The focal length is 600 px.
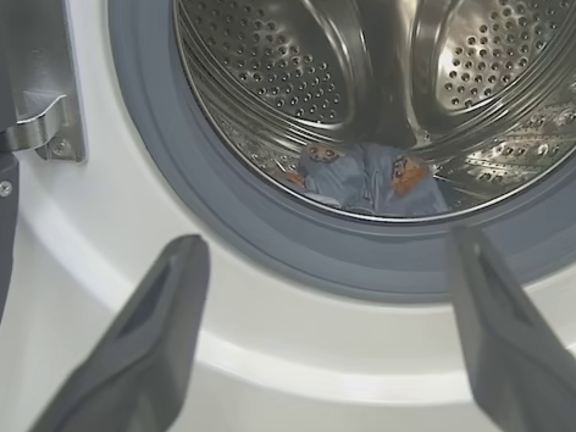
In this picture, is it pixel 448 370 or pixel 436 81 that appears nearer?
pixel 448 370

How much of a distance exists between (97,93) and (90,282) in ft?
0.387

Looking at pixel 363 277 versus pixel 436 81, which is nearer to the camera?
pixel 363 277

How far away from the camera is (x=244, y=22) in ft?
1.955

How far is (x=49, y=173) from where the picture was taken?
0.338 meters

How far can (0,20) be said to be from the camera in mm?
275

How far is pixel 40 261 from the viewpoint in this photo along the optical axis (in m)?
0.359

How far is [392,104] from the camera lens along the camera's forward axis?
650 mm

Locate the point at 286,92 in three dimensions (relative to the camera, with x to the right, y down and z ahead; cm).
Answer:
(-0.2, -13.3, 64.2)

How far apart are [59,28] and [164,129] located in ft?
0.232

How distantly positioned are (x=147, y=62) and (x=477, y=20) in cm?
39.9

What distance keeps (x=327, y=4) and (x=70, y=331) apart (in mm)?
386

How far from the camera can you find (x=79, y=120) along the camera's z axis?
318 mm

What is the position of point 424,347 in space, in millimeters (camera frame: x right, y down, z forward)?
(93, 88, 419)

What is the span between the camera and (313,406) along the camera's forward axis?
16.90 inches

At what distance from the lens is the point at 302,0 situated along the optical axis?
0.584 metres

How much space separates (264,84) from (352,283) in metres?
0.314

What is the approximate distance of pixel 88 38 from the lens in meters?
0.292

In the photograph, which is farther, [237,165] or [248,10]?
[248,10]

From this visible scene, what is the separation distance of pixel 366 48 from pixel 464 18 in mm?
105

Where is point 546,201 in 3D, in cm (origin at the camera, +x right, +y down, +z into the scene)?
(16.8, -0.8, 38.3)
